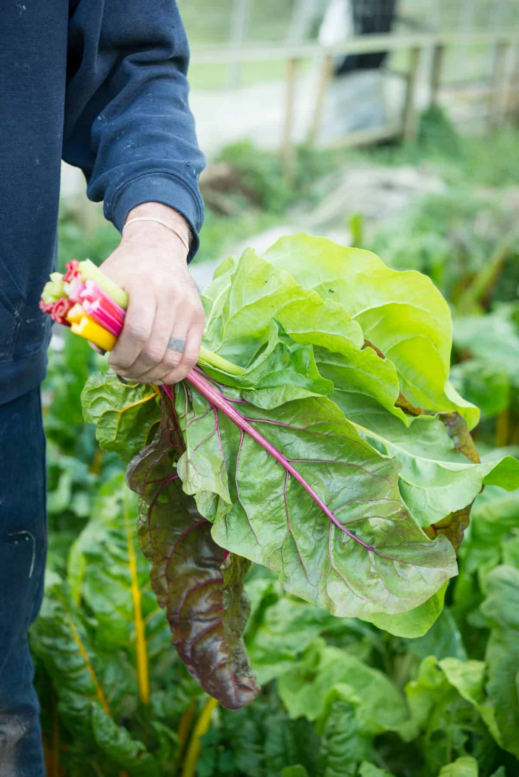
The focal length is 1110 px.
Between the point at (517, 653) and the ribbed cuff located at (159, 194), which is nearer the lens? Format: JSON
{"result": "ribbed cuff located at (159, 194)"}
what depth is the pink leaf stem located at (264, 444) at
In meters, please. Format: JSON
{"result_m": 1.173}
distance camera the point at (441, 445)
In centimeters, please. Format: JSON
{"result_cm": 124.3}
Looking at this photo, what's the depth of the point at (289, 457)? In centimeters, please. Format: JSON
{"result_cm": 117.4}
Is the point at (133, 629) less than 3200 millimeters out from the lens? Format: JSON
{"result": true}
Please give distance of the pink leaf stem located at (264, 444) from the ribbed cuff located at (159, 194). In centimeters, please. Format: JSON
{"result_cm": 28.3}
